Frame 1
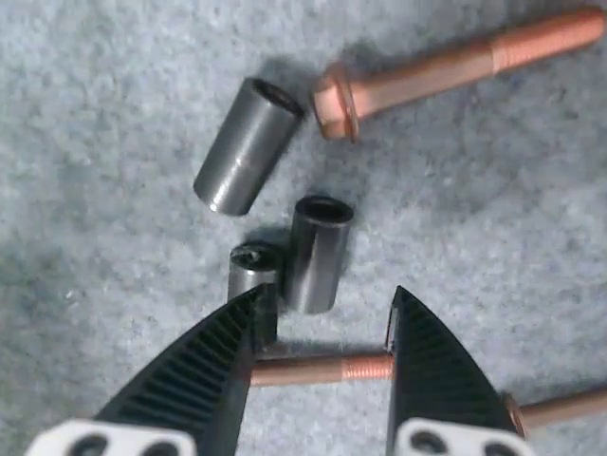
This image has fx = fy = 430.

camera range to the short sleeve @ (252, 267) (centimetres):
13.1
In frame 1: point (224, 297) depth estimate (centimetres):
15.1
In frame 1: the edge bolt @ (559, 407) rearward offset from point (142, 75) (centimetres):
6.0
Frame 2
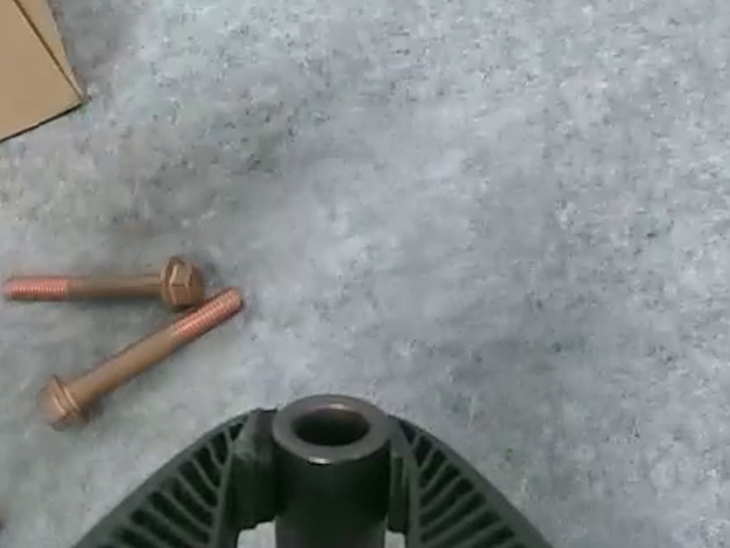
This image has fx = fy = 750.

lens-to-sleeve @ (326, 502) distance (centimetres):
11.9
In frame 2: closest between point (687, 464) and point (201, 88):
point (687, 464)
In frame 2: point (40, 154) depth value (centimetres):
30.4
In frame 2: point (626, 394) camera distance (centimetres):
23.8
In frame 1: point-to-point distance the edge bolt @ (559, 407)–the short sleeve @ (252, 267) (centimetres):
14.1
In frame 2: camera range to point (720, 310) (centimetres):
24.9
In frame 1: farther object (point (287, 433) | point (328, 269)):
point (287, 433)
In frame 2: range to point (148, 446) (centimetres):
24.2
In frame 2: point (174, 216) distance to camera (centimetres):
28.4
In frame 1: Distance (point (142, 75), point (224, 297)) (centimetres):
7.6
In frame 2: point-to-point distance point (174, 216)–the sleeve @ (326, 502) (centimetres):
18.7
